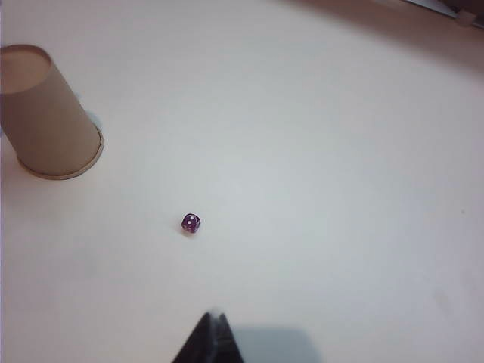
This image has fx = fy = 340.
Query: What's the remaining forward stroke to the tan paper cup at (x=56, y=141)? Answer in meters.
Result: Something like 0.193m.
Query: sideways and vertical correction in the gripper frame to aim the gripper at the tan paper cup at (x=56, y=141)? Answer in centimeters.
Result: The gripper should go 15.1cm to the left and 3.9cm down.
